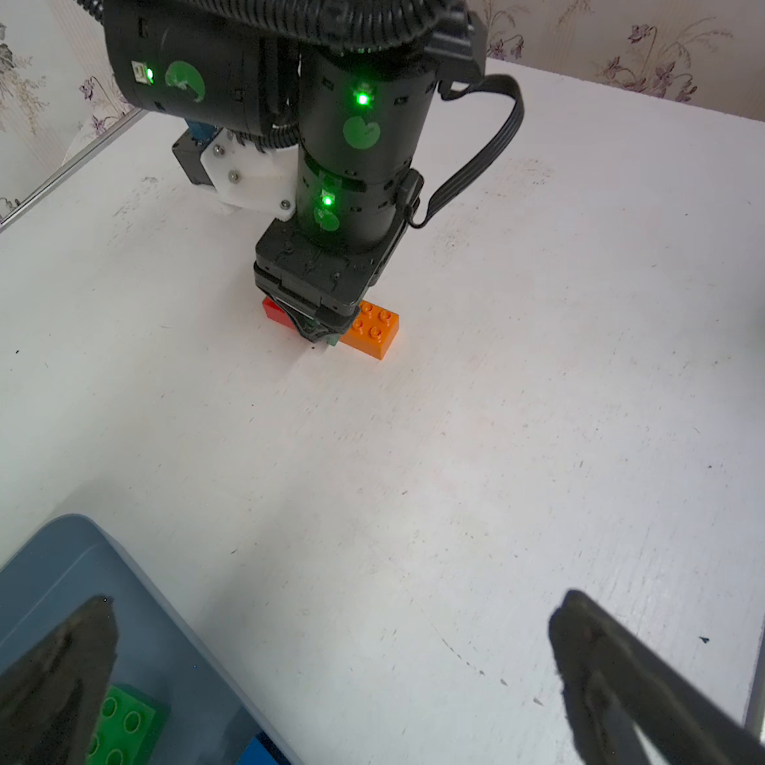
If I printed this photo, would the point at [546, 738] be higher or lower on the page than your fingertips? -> lower
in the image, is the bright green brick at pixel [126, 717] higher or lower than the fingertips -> lower
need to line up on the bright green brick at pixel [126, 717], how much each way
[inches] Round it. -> left: 4 and down: 7
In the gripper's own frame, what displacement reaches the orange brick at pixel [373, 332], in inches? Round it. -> right: 1, down: 2 and forward: 10
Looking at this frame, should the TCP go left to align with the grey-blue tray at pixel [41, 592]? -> yep
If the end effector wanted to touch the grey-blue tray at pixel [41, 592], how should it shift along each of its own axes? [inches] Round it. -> left: 8, down: 7 and forward: 5
